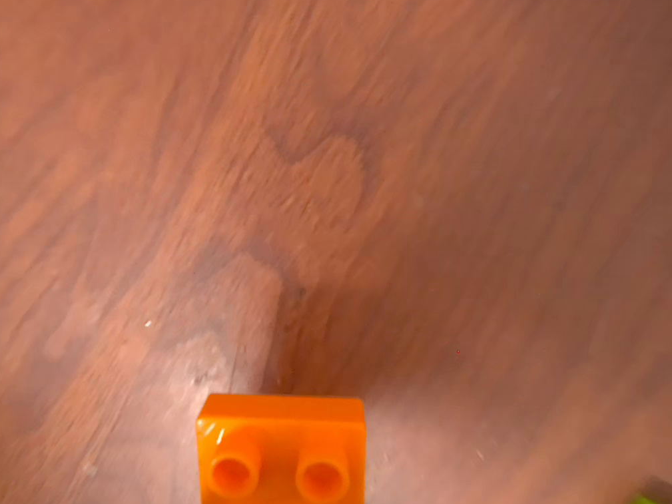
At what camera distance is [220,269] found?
0.352ft

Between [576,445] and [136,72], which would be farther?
[576,445]

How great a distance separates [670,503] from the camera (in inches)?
4.86

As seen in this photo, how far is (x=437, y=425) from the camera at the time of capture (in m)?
0.12

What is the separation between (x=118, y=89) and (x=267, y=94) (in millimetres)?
34

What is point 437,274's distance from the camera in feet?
0.36

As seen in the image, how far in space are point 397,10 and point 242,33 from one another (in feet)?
0.11

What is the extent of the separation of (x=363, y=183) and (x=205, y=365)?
0.190 feet

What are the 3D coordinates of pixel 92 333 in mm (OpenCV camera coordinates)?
(-63, 20, 109)

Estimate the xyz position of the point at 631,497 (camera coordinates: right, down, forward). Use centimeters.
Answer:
(7.8, 6.1, 12.3)

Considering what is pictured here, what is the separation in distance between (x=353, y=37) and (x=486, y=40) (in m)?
0.03

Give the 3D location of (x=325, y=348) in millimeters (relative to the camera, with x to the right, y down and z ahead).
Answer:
(-3, 23, 112)

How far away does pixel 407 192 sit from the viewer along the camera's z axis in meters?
0.11

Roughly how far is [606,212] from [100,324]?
0.12 meters

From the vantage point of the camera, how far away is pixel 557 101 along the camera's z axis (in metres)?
0.10

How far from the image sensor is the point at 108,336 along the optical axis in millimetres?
109

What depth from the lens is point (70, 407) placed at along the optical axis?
0.369 ft

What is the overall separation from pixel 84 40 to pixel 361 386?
99 millimetres

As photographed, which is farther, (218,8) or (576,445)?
(576,445)

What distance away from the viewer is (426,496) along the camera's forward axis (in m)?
0.12
